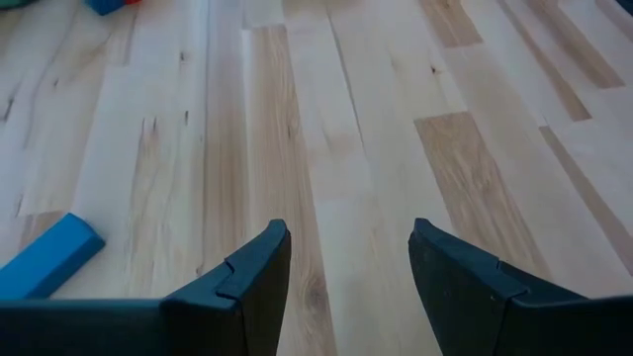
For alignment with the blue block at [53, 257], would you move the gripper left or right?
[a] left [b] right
[a]
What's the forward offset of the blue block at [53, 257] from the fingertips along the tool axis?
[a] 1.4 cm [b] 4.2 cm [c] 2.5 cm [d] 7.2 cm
[d]
